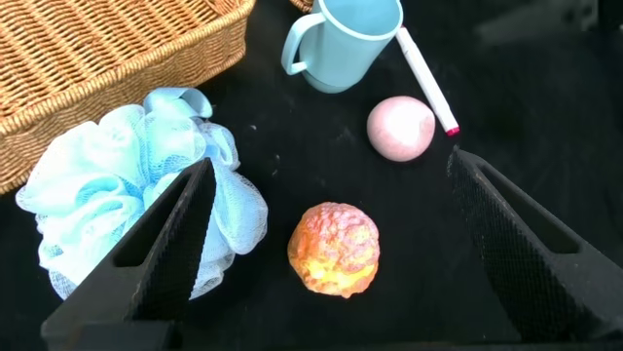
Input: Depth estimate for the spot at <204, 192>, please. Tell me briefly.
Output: It's roughly 11.1 centimetres from the lens.
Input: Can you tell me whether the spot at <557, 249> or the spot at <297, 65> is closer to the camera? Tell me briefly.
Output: That would be the spot at <557, 249>.
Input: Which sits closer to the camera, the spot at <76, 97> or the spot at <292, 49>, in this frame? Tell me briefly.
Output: The spot at <76, 97>.
